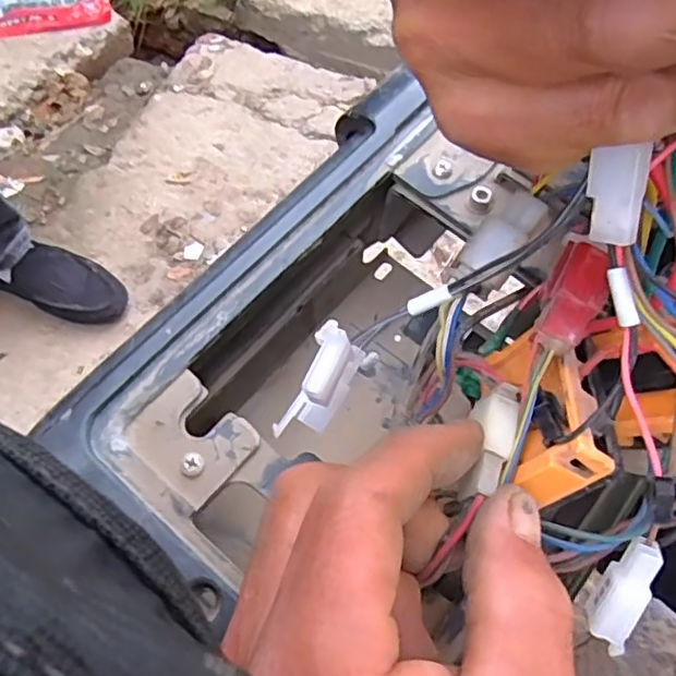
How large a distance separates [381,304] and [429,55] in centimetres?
20.4

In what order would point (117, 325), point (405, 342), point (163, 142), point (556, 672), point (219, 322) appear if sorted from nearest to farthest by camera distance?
point (556, 672) < point (219, 322) < point (405, 342) < point (117, 325) < point (163, 142)

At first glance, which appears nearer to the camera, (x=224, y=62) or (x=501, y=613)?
(x=501, y=613)

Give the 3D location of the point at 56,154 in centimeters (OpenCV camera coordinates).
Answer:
(-48.0, -31.3, 110.1)

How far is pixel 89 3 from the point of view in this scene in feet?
4.396

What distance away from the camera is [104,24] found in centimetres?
134.2

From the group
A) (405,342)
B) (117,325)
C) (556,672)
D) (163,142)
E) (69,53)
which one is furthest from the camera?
(69,53)

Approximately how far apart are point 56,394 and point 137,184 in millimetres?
396

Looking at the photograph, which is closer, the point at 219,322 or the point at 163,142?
the point at 219,322

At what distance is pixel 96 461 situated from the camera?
8.79 inches

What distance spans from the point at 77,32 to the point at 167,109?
34.0 centimetres

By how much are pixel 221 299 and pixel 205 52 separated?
45.53 inches

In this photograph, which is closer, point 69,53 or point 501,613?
point 501,613

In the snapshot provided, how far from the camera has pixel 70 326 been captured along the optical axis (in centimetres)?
89.9

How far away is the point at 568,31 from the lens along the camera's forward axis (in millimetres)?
116

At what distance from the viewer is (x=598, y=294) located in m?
0.183

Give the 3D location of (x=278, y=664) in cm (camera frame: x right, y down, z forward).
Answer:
(-1.2, 6.6, 13.1)

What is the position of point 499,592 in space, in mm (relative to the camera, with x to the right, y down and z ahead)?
(38, 60, 153)

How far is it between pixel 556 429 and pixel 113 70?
4.379 ft

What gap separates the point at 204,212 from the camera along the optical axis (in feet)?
3.353

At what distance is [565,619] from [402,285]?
219mm

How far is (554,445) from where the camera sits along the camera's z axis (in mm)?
178

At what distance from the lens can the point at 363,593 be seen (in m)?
0.137
